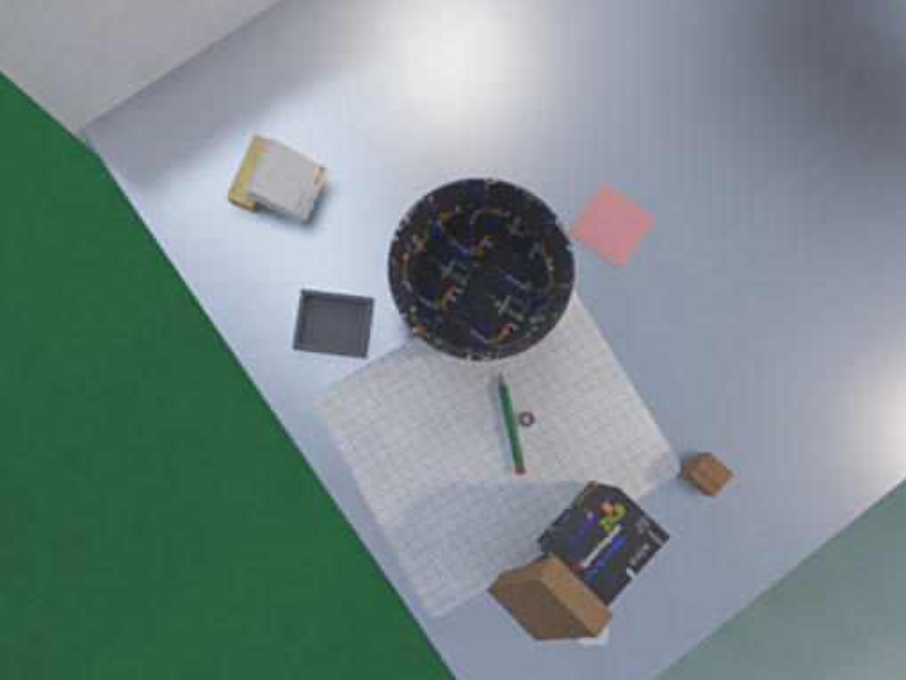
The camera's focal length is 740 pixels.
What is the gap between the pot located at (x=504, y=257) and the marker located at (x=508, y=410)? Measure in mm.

29

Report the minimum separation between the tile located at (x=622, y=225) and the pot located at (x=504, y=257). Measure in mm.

61

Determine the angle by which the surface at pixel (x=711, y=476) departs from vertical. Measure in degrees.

89

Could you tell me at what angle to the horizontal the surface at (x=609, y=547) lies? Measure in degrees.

0

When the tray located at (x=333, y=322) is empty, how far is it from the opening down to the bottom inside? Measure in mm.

14

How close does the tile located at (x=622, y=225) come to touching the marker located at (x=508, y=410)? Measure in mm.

189

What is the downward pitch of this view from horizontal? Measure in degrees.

82

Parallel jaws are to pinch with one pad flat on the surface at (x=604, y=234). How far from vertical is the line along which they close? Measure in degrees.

0

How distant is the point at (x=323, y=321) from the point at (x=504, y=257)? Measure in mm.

231

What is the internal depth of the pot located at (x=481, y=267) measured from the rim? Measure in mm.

114

